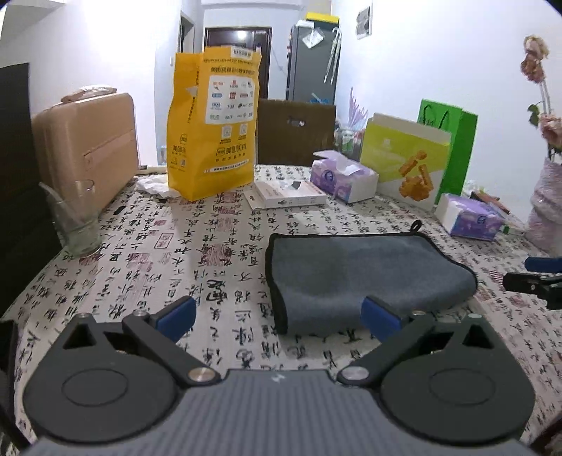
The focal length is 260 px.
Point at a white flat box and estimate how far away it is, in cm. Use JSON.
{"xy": [288, 198], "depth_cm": 50.2}
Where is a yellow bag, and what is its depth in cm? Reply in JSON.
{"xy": [214, 126], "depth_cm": 43.9}
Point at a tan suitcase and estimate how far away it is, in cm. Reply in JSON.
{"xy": [88, 147], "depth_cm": 35.4}
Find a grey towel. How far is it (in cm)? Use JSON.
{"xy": [362, 274], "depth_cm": 32.8}
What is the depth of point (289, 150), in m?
1.259
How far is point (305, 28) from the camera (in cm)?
232.0
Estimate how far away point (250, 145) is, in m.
0.541
